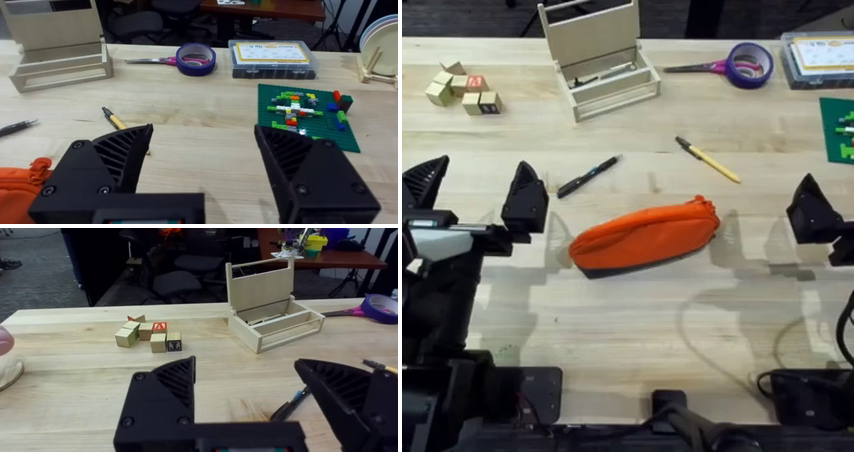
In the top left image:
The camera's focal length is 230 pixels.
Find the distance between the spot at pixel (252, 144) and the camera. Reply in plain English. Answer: About 37.5 cm.
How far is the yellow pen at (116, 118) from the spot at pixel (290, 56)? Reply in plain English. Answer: Around 40.3 cm, point to point.
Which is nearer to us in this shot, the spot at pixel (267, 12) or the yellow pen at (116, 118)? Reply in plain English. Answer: The yellow pen at (116, 118), it seems.
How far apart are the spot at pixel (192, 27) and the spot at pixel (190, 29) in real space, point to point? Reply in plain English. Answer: It comes to 4.9 cm.
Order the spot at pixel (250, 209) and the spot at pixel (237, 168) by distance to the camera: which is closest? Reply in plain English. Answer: Going with the spot at pixel (250, 209).
